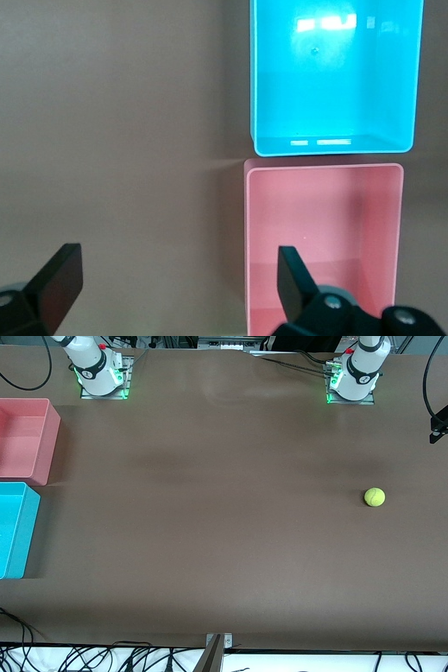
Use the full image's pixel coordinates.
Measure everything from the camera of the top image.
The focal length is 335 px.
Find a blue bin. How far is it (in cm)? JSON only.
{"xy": [337, 35], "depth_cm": 57.0}
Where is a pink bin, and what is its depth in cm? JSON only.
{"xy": [323, 244], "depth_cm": 62.2}
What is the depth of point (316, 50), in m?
0.57
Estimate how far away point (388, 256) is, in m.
0.56
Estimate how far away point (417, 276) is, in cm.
63.1
